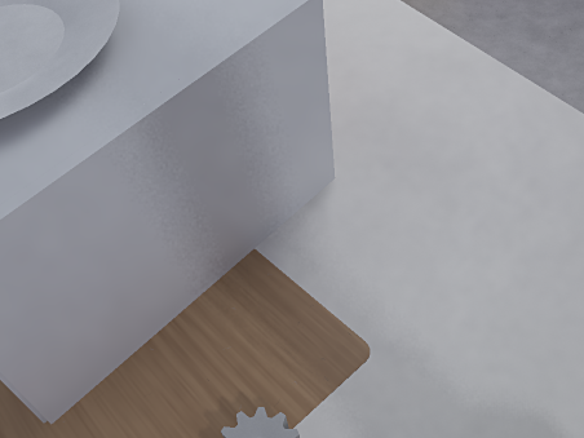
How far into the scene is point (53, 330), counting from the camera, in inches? 14.8 inches
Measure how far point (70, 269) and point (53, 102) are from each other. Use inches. 3.9 inches
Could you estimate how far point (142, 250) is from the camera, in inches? 15.8 inches
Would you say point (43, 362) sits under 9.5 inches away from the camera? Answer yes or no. No
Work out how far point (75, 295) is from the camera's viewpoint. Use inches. 14.7 inches
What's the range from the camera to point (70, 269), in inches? 14.2 inches
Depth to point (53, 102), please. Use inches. 14.3 inches
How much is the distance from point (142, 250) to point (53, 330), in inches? 2.9 inches
